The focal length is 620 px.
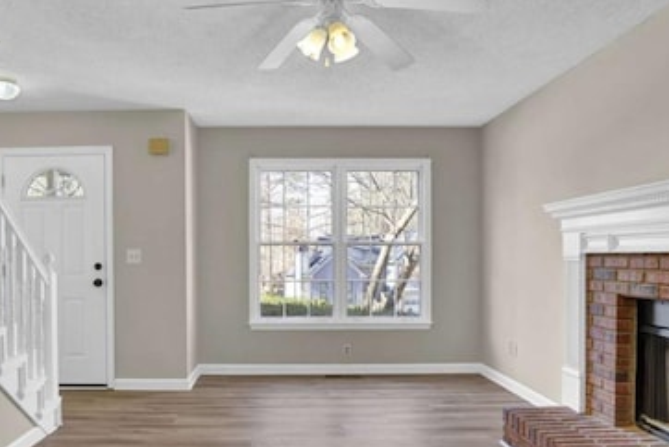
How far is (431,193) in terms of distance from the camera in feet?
19.5

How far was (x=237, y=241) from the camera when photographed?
5738 mm

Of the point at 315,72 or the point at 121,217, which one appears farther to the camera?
the point at 121,217

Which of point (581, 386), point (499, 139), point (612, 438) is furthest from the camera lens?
point (499, 139)

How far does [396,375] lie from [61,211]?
10.8ft

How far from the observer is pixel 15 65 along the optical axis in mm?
3817

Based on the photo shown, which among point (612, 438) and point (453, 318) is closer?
point (612, 438)

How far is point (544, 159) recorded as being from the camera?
457cm

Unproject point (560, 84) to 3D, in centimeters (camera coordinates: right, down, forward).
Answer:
(147, -91, 430)

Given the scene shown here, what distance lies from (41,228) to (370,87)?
297cm

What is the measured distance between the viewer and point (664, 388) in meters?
3.35

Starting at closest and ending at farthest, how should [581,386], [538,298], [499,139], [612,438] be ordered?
[612,438]
[581,386]
[538,298]
[499,139]

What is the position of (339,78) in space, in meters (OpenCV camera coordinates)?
(0.02, -0.97, 4.27)

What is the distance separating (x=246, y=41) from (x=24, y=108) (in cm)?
251

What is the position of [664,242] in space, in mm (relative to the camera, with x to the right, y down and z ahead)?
(1538, 98, 3080)

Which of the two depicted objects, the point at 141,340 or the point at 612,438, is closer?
the point at 612,438

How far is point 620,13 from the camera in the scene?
3235 millimetres

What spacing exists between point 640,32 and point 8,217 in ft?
11.5

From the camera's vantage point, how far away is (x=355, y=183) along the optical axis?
5934 mm

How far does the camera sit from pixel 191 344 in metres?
5.29

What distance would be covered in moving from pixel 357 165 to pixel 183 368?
243cm

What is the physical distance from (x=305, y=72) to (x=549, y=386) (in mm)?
2739

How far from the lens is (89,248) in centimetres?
511
